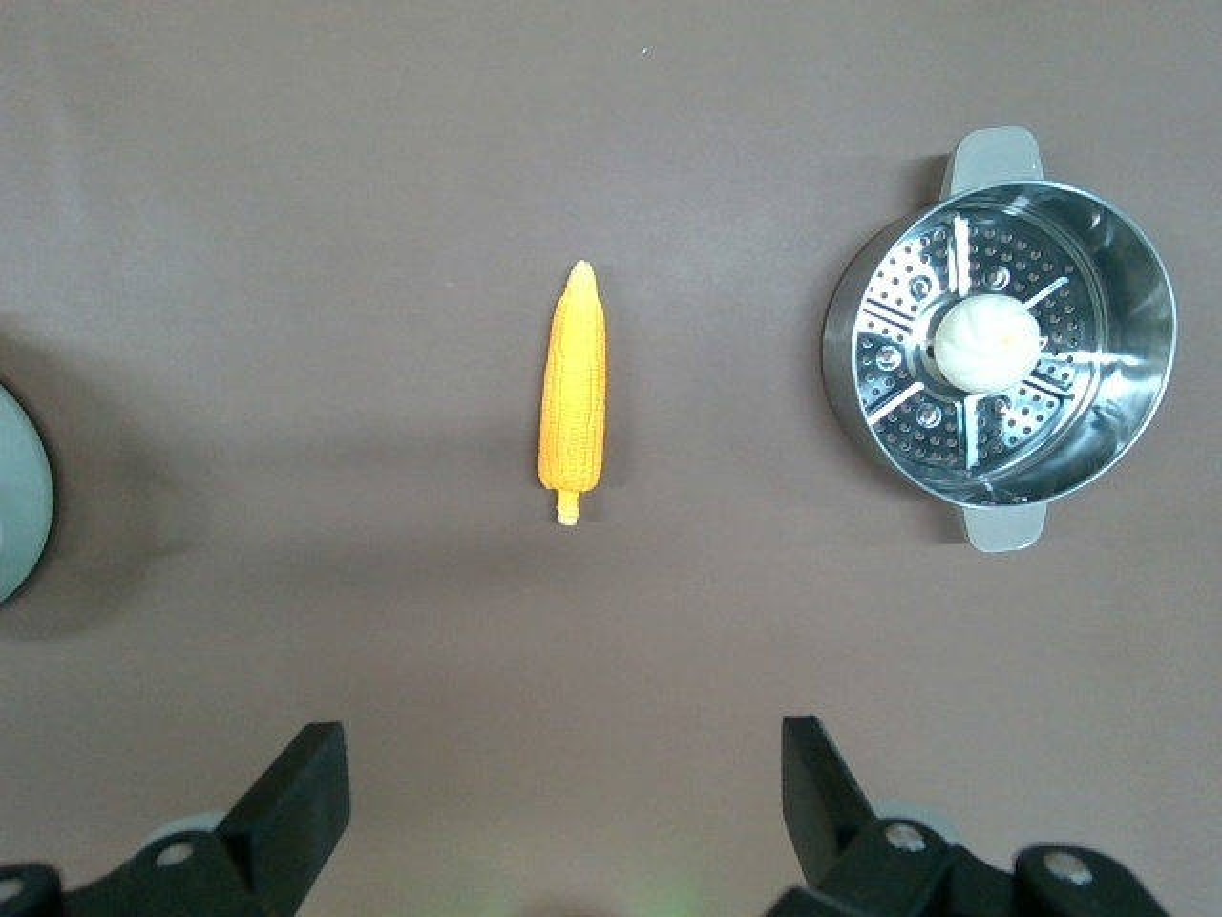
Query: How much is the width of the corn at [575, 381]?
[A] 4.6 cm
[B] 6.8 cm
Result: [A]
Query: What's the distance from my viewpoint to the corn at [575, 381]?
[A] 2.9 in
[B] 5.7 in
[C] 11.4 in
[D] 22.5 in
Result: [D]
